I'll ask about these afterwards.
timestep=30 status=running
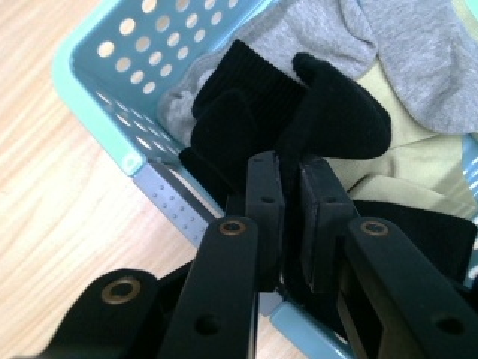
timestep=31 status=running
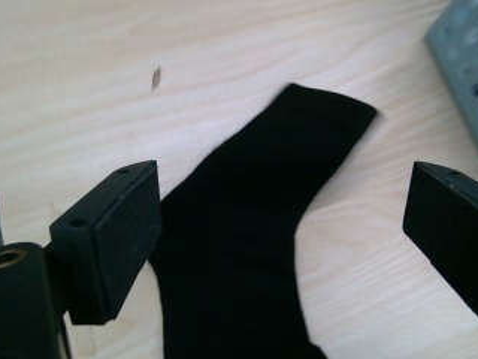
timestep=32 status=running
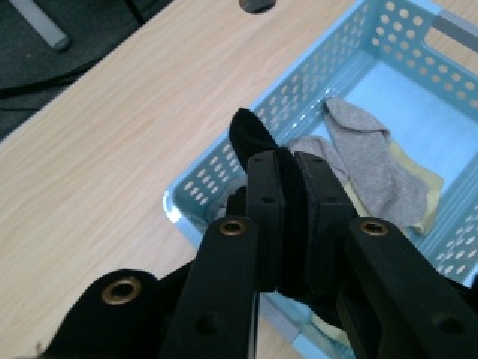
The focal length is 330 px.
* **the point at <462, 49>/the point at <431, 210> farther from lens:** the point at <462, 49>
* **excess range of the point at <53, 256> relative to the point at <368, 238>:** 278 mm
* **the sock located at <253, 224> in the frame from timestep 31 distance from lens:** 203 mm
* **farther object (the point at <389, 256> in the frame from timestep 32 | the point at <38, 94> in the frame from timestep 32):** the point at <38, 94> in the frame from timestep 32
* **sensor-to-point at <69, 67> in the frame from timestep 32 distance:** 1240 mm
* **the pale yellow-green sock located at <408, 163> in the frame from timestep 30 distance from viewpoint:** 191 mm
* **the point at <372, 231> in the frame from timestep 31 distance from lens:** 203 mm
